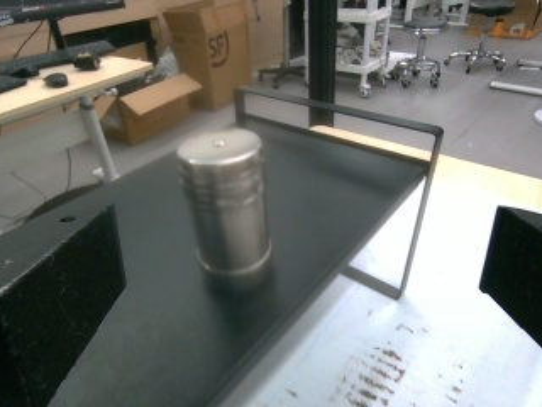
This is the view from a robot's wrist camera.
Work out how far the cardboard box near x=222, y=44 is from the camera's viewpoint. Measure in meters. Leave out the unit.
Answer:
2.55
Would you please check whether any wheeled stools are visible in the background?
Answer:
Yes, there are.
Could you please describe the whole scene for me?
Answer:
A shiny metal cylinder stands on a black shelf with a thin frame at its end, above a pale, marked surface. Dark gripper jaws show at the left and right edges. Behind are a desk with a keyboard, cardboard boxes, a white cart and wheeled stools on a grey floor.
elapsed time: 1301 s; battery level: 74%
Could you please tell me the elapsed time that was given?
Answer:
The elapsed time given is 1301 s.
how far between point x=214, y=121 and point x=273, y=61
Measure in meters. Leave out the unit.
Answer:
1.18
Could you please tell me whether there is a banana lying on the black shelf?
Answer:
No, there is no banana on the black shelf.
